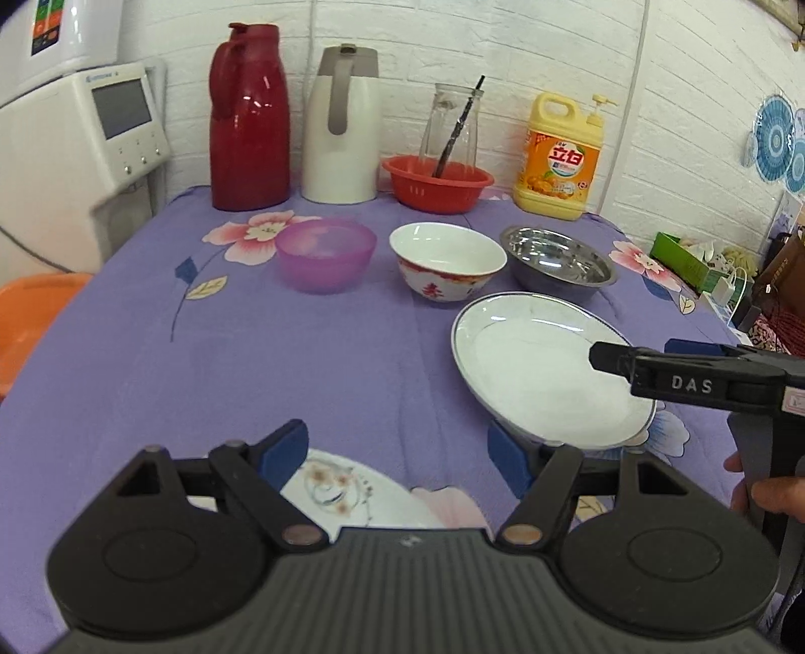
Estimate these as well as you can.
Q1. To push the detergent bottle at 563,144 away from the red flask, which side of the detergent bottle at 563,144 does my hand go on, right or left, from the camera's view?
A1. left

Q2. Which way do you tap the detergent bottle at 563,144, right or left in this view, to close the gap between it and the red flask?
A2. left

